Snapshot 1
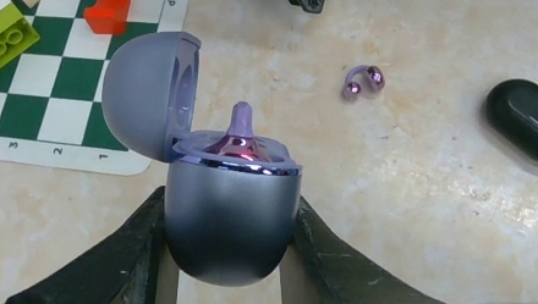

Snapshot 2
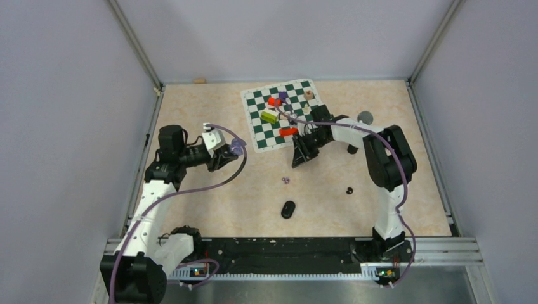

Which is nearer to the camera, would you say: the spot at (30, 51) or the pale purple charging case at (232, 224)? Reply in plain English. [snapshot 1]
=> Going with the pale purple charging case at (232, 224).
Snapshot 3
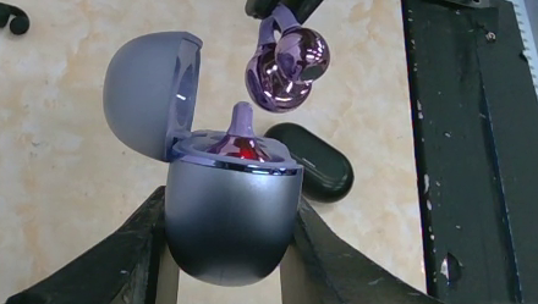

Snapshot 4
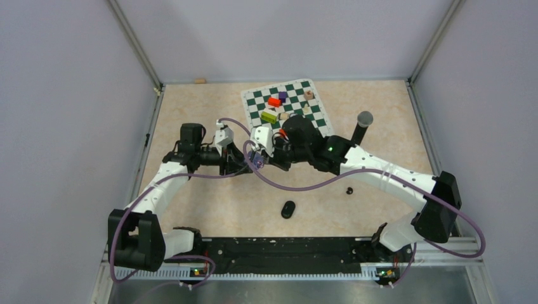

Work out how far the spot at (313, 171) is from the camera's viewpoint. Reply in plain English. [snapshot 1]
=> Its depth is about 36.6 cm.
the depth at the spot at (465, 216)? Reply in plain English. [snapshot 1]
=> I'd say 34.8 cm.
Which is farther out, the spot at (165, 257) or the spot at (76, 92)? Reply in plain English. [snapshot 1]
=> The spot at (76, 92).
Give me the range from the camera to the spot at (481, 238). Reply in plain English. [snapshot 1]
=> Somewhere near 34.3 cm.
